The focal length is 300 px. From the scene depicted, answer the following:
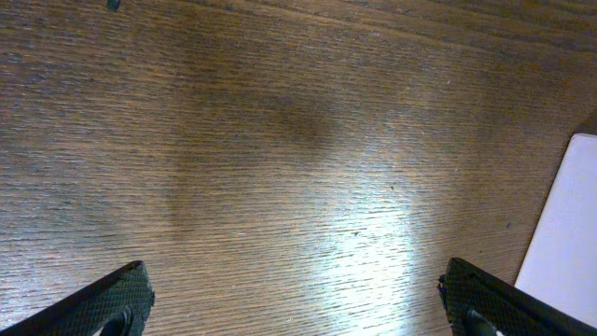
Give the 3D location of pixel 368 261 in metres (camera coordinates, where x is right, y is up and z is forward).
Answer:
(0.033, -0.044, 0.142)

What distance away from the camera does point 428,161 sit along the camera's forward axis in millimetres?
135

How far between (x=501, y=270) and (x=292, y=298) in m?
0.12

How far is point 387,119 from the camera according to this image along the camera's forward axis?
123mm

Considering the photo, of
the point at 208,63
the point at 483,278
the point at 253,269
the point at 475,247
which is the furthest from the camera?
the point at 475,247

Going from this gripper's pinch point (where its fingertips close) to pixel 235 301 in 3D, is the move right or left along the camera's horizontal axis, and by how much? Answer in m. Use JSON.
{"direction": "left", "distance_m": 0.026}

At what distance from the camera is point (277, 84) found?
4.22 inches

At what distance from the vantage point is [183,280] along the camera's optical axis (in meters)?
0.12

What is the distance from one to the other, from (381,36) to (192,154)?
8.1cm

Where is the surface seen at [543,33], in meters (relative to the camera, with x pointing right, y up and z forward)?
(0.108, 0.060, 0.133)

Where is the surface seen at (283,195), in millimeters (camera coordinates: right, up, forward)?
(-7, -11, 120)

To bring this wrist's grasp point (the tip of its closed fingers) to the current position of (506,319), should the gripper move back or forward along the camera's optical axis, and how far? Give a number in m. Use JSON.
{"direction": "back", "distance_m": 0.028}

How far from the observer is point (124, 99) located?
9.5 cm

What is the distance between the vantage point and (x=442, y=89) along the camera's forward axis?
0.414 feet

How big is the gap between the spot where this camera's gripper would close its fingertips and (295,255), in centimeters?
3.5

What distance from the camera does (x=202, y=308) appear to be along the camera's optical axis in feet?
0.41

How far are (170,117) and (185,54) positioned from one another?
0.068ft

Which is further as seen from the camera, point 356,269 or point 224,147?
point 356,269

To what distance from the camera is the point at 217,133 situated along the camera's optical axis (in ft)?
0.35

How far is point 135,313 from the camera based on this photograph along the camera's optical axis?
0.284 feet

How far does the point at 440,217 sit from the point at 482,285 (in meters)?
0.07

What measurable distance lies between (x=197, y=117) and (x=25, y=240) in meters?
0.07

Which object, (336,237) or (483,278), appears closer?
(483,278)

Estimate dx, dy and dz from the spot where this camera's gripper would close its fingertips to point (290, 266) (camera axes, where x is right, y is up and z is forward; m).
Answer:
(-0.003, -0.008, 0.036)

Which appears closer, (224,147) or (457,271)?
(457,271)

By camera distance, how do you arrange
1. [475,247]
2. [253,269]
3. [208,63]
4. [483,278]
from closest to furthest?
[483,278] < [208,63] < [253,269] < [475,247]

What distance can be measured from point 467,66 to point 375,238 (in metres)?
0.08
